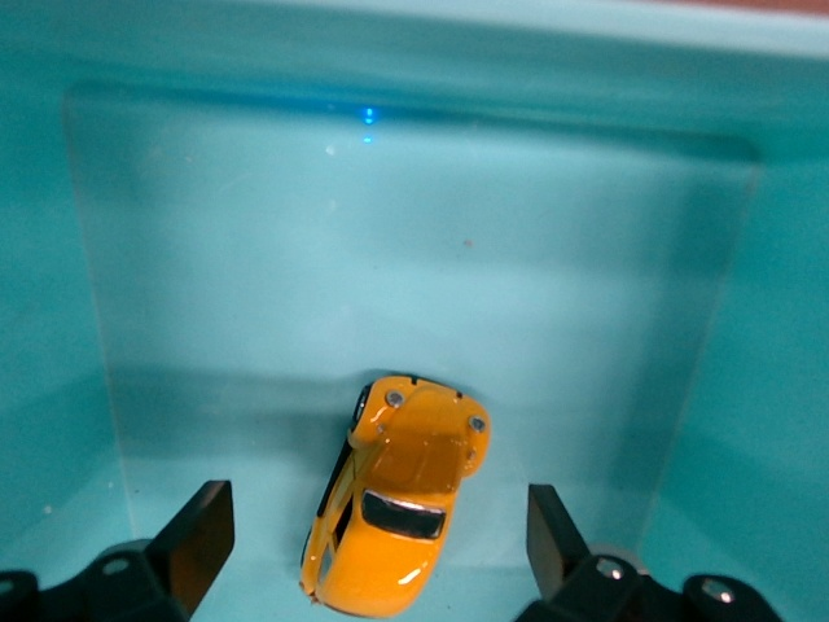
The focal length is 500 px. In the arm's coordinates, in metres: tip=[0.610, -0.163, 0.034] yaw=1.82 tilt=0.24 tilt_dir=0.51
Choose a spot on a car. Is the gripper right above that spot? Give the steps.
Car: pixel (395, 512)
Spot straight below the gripper: (384, 492)
Offset right in the image ≈ 0.004 m
Offset up in the image ≈ -0.006 m
Image right, in the arm's axes = (cos(yaw), sin(yaw)) = (cos(1.82), sin(1.82)) = (-0.247, 0.969)
Image up, in the arm's axes = (-sin(yaw), cos(yaw)) = (-0.969, -0.247)
Move = offset right × image right + offset up × image up = 0.004 × (-0.247, 0.969) + (-0.006) × (-0.969, -0.247) = (0.005, 0.005) m
New position = tip + move = (0.610, -0.163) + (0.005, 0.005) = (0.615, -0.158) m
Length of the move = √(0.005² + 0.005²) = 0.007 m
Lined up (within 0.02 m)? 0.007 < 0.02, so yes
